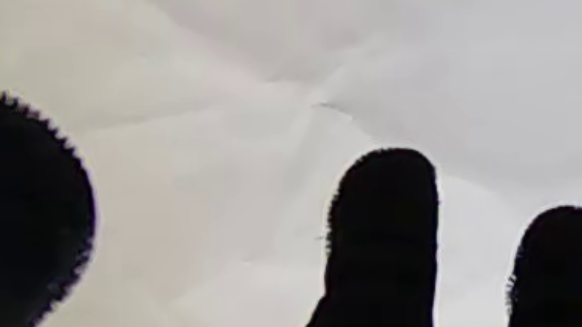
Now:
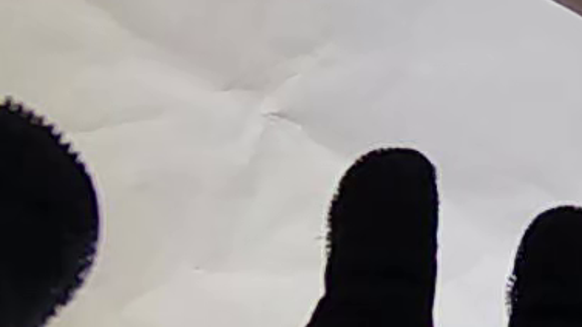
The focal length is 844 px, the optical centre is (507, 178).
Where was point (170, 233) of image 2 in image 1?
[218, 226]
